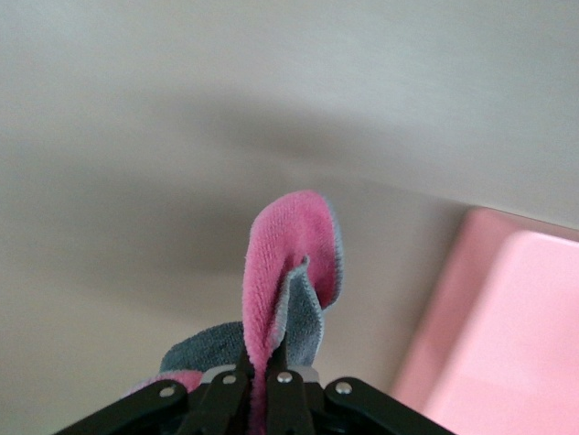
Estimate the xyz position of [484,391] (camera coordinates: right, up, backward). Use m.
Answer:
(0.222, -0.199, -0.398)

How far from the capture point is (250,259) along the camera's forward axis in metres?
0.148

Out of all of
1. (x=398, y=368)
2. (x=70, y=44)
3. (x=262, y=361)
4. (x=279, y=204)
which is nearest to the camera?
(x=262, y=361)

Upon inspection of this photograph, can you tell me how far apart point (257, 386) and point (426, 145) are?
0.928 feet

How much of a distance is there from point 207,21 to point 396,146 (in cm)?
21.1

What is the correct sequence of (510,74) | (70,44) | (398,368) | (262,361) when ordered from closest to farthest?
(262,361) < (510,74) < (70,44) < (398,368)

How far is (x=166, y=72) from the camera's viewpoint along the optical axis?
34.2cm

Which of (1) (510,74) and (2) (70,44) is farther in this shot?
(2) (70,44)

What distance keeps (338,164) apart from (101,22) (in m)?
0.264

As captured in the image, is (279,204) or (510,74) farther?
(510,74)

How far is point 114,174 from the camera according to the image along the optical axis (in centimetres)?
37.9

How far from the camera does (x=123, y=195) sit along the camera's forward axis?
0.386 meters

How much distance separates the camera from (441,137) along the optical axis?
32.9cm

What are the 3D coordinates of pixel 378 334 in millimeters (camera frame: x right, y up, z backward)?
(100, -132, -397)

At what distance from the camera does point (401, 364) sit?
406 millimetres

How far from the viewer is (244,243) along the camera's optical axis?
0.387 metres

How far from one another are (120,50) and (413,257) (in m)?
0.357

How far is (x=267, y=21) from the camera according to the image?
1.043 ft

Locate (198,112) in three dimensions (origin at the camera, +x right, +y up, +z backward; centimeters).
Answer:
(-9.0, 10.4, -34.9)

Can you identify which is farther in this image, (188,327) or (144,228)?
(188,327)

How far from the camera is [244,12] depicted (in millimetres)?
318

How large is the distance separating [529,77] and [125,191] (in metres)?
0.406

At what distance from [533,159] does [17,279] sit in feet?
1.927
